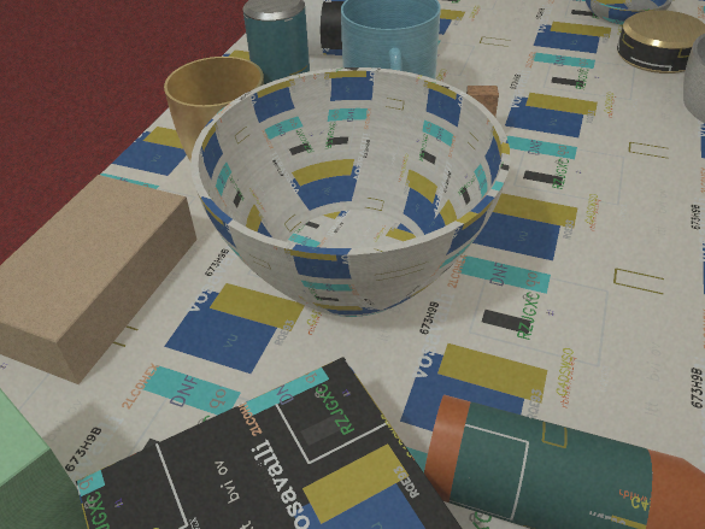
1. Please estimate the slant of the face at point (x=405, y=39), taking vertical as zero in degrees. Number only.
0
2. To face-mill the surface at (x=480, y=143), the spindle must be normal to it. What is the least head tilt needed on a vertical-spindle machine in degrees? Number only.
77
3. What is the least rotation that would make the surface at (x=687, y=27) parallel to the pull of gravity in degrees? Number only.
90
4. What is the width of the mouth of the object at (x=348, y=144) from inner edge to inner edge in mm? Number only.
200
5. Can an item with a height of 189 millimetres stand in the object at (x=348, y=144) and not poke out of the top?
nope
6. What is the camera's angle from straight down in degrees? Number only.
45
